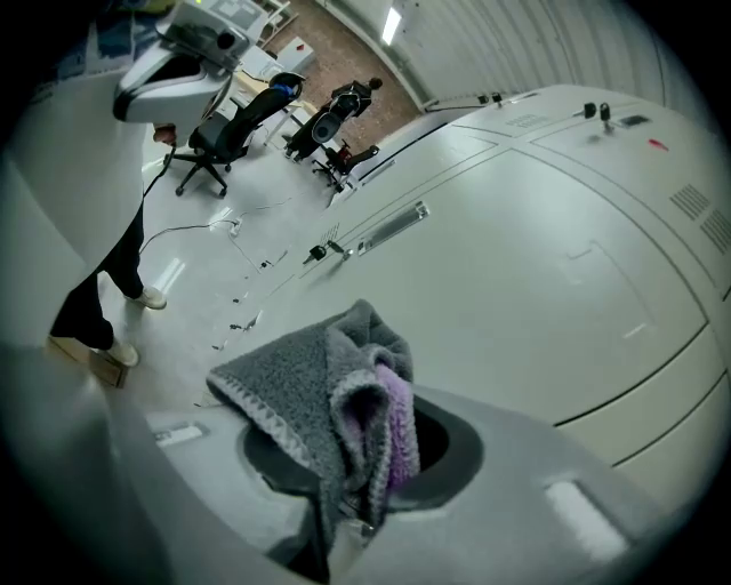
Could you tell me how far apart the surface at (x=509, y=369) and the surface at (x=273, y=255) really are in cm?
169.7 centimetres.
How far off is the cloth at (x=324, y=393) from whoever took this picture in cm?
6.3 centimetres.
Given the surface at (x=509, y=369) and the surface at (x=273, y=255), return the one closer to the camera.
The surface at (x=509, y=369).
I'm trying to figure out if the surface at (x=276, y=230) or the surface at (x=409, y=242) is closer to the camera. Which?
The surface at (x=409, y=242).
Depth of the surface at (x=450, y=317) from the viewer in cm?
11.1 centimetres.
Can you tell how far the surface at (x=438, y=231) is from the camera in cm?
16.0 centimetres.
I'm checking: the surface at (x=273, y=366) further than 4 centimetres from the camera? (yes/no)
Yes.
